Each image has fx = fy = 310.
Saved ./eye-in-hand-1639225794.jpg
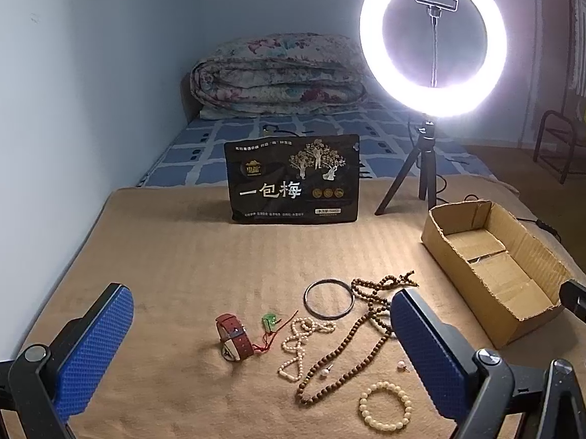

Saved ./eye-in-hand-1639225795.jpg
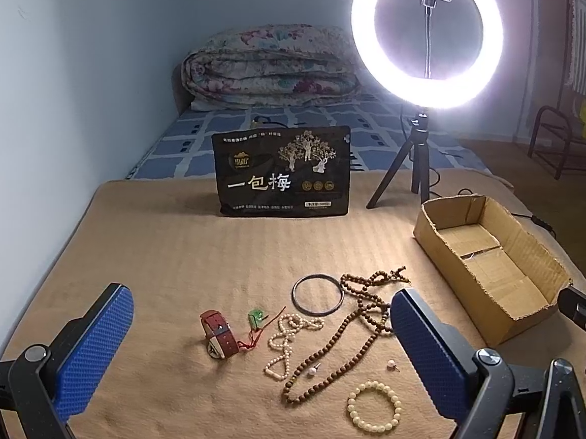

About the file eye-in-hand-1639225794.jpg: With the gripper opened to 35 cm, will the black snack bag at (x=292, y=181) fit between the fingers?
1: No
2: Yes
2: Yes
